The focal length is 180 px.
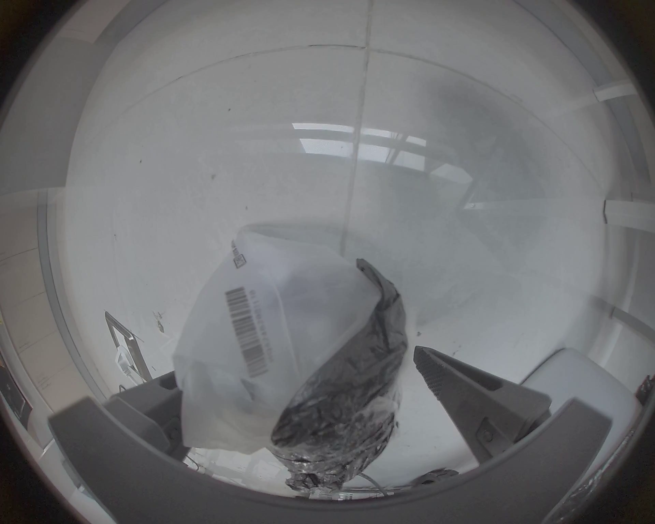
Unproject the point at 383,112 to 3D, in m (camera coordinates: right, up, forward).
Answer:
(0.037, 0.100, 0.092)

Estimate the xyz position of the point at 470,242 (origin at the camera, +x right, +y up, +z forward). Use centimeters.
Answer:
(10.1, 1.5, 10.4)

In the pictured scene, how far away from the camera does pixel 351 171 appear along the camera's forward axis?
0.346 ft

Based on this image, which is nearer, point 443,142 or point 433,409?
point 443,142

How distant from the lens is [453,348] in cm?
12.1

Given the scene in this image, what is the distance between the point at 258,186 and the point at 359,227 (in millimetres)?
76

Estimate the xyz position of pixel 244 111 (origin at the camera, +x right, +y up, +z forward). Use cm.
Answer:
(-6.3, 11.3, 9.8)

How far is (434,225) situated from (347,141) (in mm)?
80

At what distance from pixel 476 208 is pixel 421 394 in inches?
6.77

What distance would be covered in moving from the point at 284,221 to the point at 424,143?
0.358ft

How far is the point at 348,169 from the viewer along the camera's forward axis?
105 millimetres

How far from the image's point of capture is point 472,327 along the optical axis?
11.5cm

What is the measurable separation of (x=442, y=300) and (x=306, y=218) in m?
0.12

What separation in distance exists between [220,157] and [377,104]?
11.8cm

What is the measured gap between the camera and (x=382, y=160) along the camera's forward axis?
101mm

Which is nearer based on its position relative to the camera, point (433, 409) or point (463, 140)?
point (463, 140)

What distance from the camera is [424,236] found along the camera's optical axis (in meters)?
0.11

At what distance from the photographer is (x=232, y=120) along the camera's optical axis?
10.0 centimetres

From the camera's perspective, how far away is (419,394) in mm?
135

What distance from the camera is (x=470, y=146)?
0.09 m
